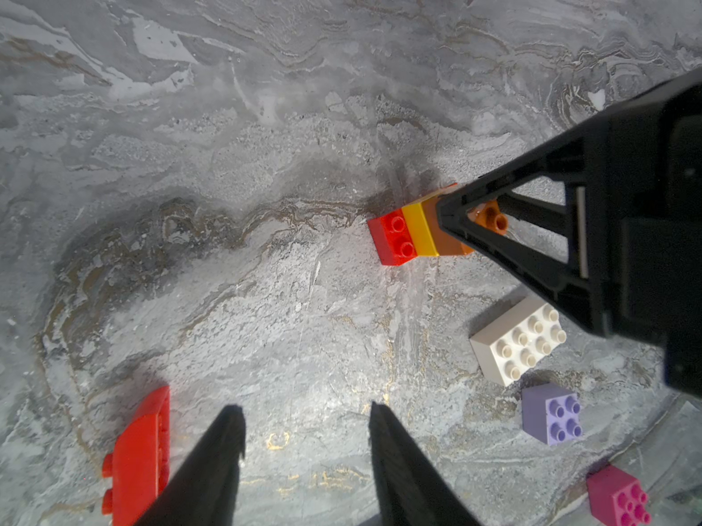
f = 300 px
the pink brick at 616,495 from gripper fingertips = 31.0 cm
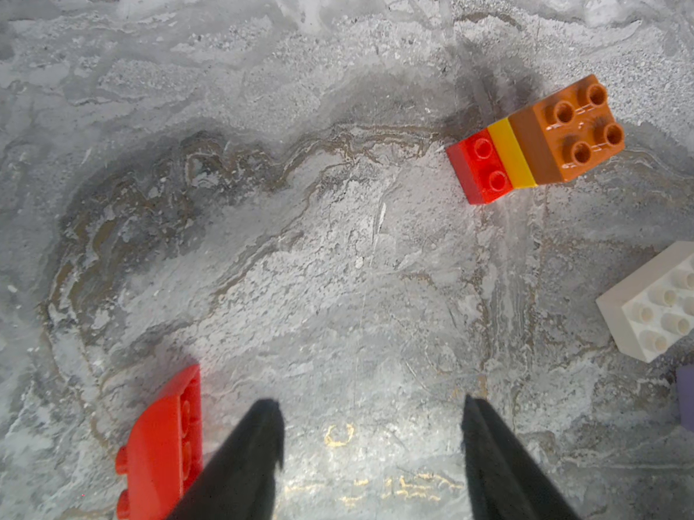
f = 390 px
the yellow brick at 500,129 from gripper fingertips = 13.1 cm
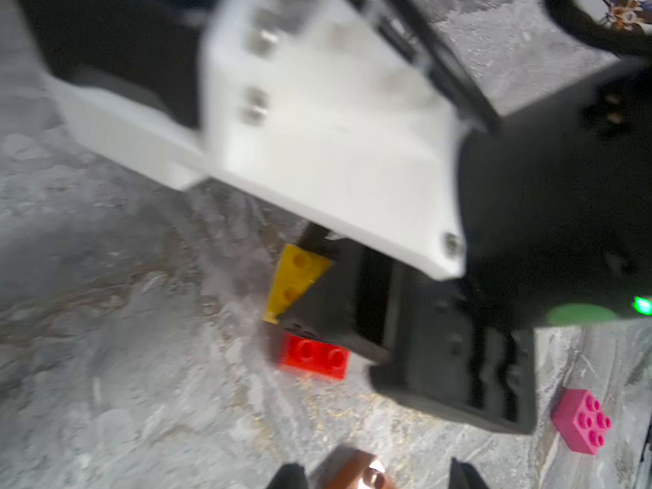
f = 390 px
the yellow brick at 290,286 from gripper fingertips = 10.0 cm
